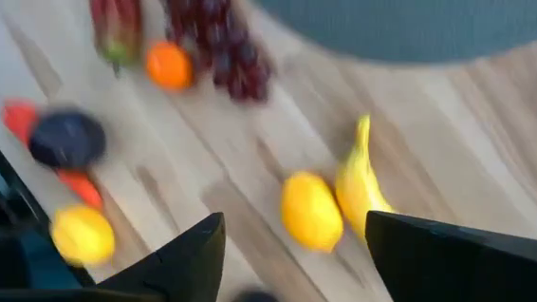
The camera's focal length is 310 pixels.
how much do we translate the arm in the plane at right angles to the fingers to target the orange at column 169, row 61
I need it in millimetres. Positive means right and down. [-97, -52]
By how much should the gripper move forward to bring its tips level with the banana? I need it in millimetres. 122
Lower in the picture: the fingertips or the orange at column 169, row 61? the fingertips
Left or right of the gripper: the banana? right
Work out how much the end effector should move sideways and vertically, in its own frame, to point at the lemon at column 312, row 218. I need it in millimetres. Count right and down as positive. [23, 62]
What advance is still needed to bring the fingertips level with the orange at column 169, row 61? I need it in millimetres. 187
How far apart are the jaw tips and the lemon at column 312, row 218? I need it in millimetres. 133
